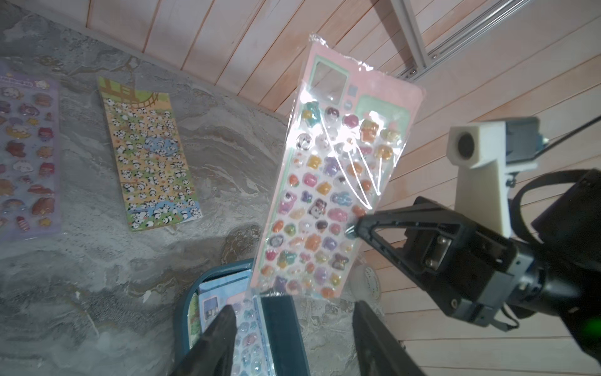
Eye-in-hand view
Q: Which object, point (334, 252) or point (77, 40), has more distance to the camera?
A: It's point (77, 40).
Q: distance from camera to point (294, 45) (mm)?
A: It's about 485 mm away.
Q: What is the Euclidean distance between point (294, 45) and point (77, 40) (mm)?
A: I get 379 mm.
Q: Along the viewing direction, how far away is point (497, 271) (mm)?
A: Looks like 143 mm.
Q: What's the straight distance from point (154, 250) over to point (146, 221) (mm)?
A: That's roughly 39 mm.
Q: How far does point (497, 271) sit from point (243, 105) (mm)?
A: 525 mm
